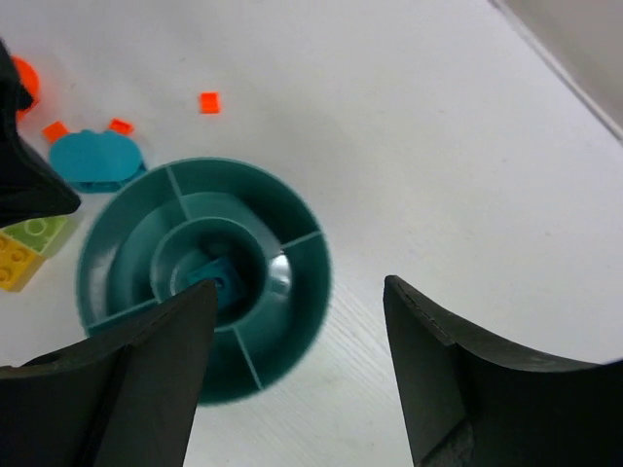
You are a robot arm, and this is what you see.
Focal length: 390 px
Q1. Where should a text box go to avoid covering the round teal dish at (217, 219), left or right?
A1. right

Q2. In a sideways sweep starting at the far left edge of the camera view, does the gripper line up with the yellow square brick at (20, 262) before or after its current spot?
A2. before

